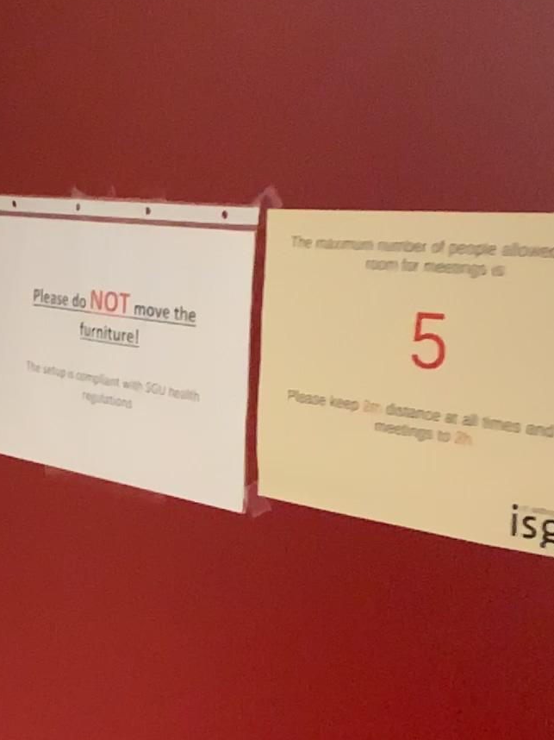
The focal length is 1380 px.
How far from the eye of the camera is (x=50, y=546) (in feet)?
3.83

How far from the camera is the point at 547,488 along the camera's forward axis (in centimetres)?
86

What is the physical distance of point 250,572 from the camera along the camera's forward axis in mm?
1026

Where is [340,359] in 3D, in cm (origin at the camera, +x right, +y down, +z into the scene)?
(4, -1, 96)

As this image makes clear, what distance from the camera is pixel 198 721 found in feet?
3.51

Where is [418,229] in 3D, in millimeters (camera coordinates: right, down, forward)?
(91, -91, 910)

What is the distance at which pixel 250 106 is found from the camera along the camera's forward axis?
39.2 inches

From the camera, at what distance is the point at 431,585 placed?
0.93 meters

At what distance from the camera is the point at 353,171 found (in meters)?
0.94

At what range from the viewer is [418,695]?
3.09ft

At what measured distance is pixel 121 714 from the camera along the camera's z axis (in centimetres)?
113

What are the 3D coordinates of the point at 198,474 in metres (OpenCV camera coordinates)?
(-0.06, 0.08, 1.05)
